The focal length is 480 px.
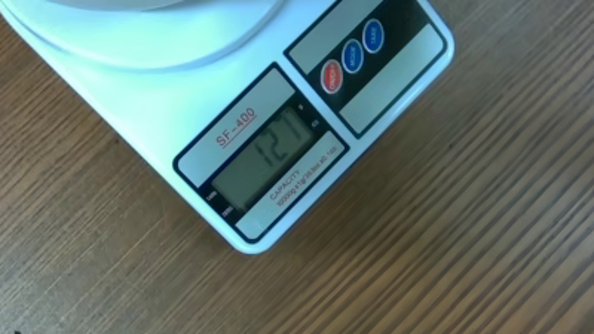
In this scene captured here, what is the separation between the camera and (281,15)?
0.225 m

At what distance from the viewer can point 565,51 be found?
0.284m

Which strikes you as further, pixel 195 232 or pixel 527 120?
pixel 527 120

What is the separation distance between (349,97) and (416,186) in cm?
6.4

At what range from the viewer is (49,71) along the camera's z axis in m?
0.226

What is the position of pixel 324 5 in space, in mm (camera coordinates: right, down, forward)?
(12, -75, 231)

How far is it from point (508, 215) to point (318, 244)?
0.109 m

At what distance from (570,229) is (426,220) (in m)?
0.088

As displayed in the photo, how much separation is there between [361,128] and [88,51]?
0.129 meters

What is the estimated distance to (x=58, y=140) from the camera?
226 mm

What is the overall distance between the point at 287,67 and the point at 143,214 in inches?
3.92

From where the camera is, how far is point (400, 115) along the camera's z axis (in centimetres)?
26.3

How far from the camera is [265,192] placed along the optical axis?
0.747 ft

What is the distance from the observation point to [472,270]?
269 millimetres

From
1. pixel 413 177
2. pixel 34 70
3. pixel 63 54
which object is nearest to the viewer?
pixel 63 54

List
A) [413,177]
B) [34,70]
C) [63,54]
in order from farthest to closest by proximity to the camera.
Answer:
[413,177]
[34,70]
[63,54]

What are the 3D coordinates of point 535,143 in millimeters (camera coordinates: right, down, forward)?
(132, -13, 279)

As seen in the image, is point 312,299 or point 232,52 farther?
point 312,299

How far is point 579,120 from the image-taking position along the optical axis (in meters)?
0.285

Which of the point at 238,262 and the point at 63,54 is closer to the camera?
the point at 63,54

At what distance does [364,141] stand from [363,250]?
58 mm

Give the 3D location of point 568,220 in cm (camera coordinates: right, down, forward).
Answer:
(15.3, 3.1, 28.2)

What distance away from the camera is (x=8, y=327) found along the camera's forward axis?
0.714 ft
